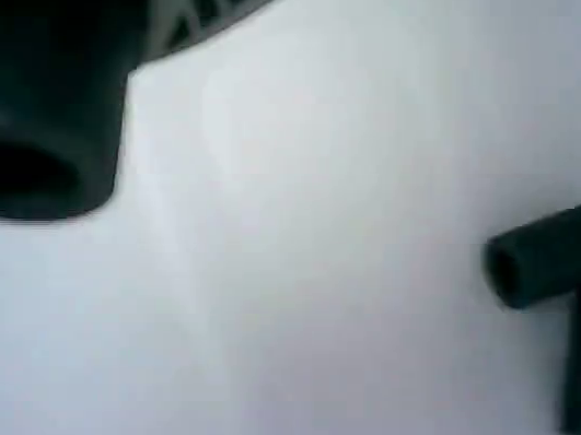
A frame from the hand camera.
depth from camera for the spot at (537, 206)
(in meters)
0.238 m
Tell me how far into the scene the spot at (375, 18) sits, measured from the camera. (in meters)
0.229 m
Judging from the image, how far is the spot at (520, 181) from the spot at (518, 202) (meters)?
0.010 m
